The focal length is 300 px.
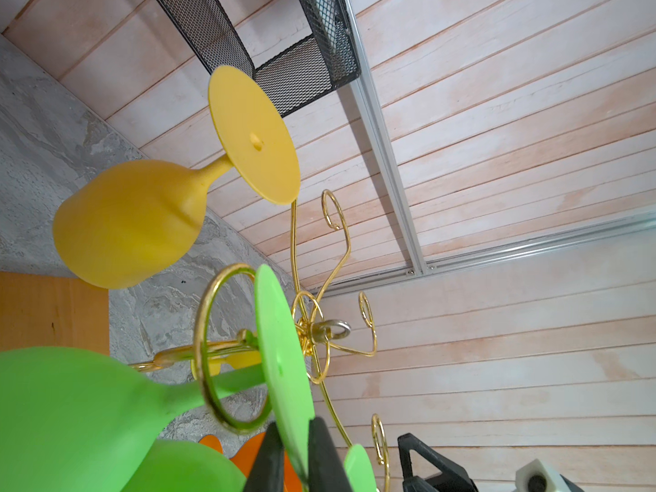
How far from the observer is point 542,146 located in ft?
2.066

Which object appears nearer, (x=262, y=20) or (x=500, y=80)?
(x=262, y=20)

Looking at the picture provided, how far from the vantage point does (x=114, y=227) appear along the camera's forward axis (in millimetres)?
185

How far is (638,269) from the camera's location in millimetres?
791

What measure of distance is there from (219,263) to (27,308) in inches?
13.60

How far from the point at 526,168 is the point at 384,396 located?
0.627 m

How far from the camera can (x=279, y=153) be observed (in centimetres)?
18.9

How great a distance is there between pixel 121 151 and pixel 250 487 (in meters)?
0.531

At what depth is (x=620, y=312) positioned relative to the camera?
77.0cm

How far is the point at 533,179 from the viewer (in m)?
0.699

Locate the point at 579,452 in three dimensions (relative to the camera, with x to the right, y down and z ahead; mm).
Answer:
(537, 417, 696)

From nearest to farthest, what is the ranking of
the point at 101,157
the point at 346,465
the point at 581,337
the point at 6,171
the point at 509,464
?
the point at 346,465 → the point at 6,171 → the point at 101,157 → the point at 509,464 → the point at 581,337

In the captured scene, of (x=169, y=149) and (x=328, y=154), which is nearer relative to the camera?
(x=169, y=149)

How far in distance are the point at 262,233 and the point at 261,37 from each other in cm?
42.7

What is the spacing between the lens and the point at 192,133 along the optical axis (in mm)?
500

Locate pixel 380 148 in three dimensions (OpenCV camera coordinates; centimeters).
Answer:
(8.6, -15.5, 54.0)

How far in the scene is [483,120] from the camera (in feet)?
1.869
